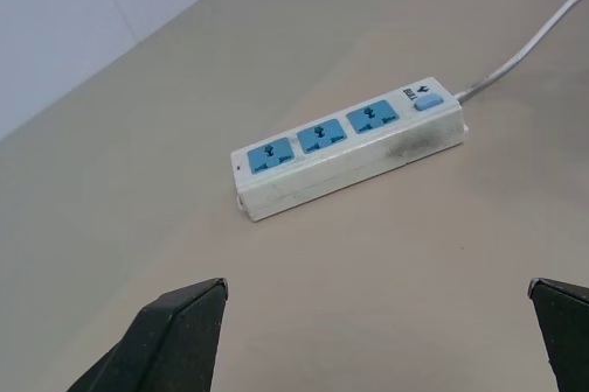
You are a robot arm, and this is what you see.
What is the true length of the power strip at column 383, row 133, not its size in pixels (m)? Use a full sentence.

The estimated length of the power strip at column 383, row 133 is 0.170 m.

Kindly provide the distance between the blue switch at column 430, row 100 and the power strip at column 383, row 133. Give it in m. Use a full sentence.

The segment joining the blue switch at column 430, row 100 and the power strip at column 383, row 133 has a length of 0.043 m.

